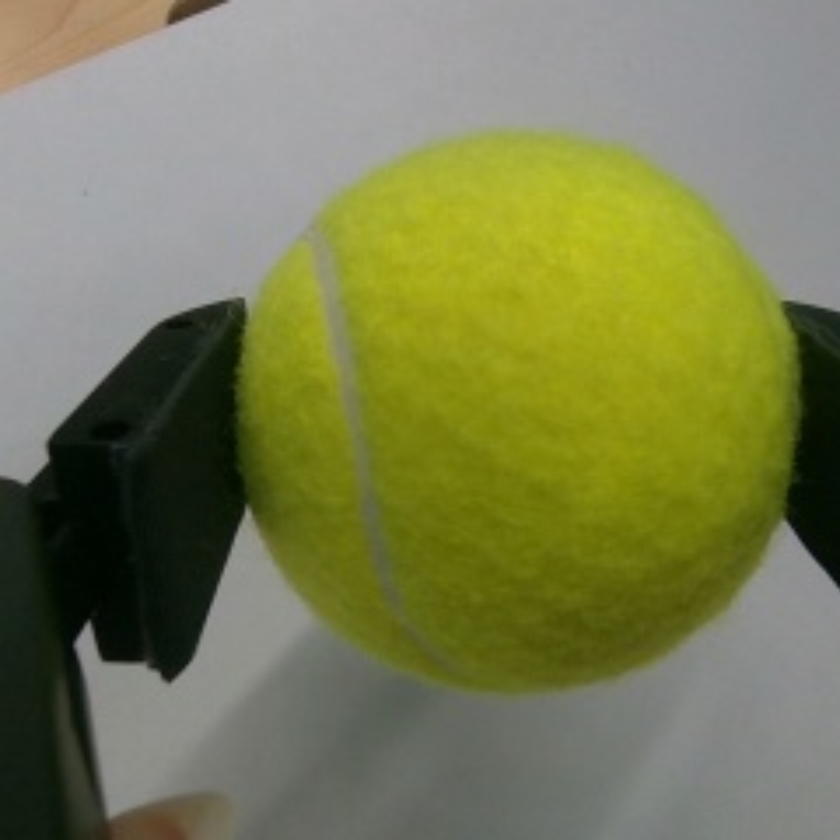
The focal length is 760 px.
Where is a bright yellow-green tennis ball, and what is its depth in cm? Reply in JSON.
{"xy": [516, 397], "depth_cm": 6.0}
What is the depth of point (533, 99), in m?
0.26
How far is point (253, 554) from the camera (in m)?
0.16
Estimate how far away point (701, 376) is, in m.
0.06
